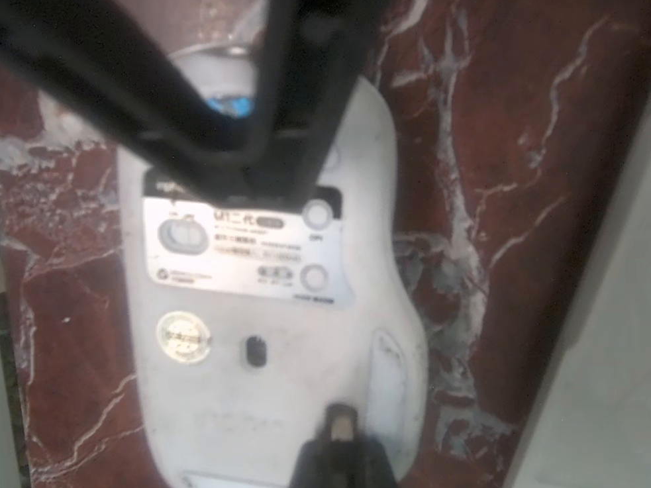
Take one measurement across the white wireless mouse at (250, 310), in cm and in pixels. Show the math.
Physical size ≈ 5.8 cm
Edge pixels: (131, 329), (404, 288)
Size in pixels = √((404 − 131)² + (329 − 288)²) = 276 px
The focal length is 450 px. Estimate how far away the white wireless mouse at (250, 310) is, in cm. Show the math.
Depth = focal length × physical size / size in pixels = 450 × 5.8 / 276 = 9.5 cm
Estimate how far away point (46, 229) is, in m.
0.126
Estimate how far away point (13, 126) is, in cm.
11.6
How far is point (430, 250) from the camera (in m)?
0.115
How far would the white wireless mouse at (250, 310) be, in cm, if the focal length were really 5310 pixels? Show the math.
Depth = focal length × physical size / size in pixels = 5310 × 5.8 / 276 = 111.6 cm
